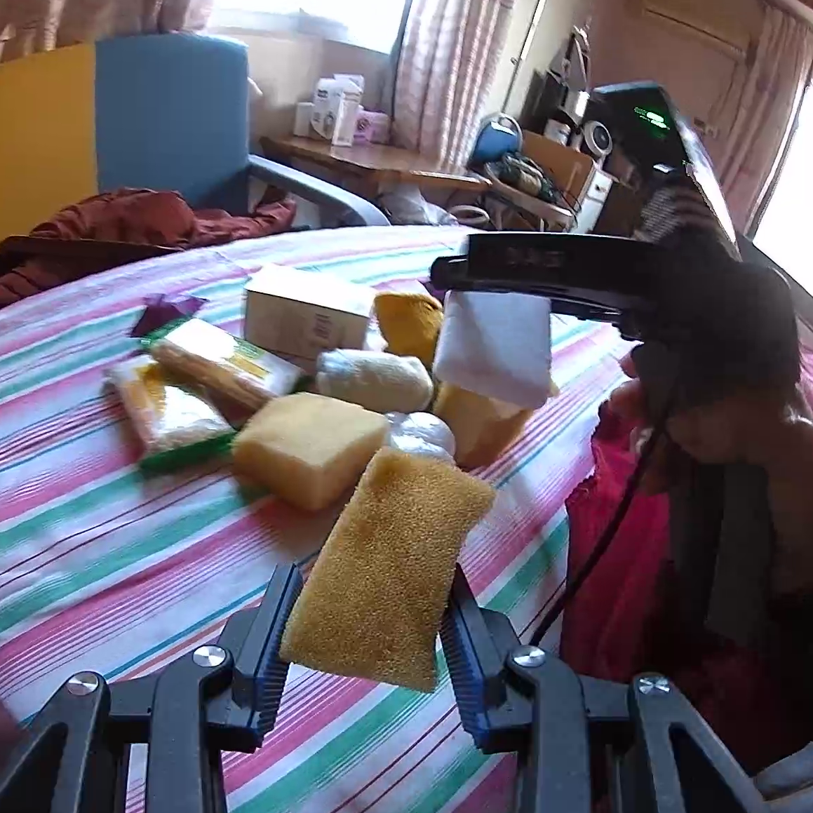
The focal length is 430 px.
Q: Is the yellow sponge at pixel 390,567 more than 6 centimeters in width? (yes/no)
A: no
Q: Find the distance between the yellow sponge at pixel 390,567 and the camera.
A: 10.0 centimeters from the camera.
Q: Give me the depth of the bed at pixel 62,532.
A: 18.7 centimeters, roughly.
